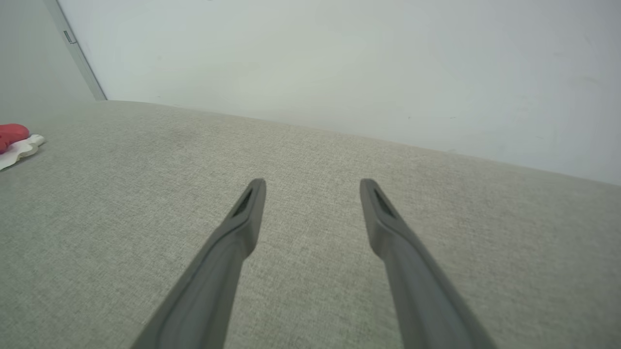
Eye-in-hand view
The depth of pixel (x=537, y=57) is 328 millimetres.
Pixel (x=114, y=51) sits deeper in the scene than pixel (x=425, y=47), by 287 millimetres.
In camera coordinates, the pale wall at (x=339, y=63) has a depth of 441 millimetres.
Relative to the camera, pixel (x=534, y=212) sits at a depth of 194 millimetres.
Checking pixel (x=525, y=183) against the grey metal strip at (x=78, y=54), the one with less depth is pixel (x=525, y=183).
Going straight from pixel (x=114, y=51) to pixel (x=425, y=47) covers 815 millimetres.
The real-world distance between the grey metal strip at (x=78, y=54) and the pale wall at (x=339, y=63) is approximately 838 millimetres.
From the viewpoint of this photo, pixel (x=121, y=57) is 666 millimetres away.
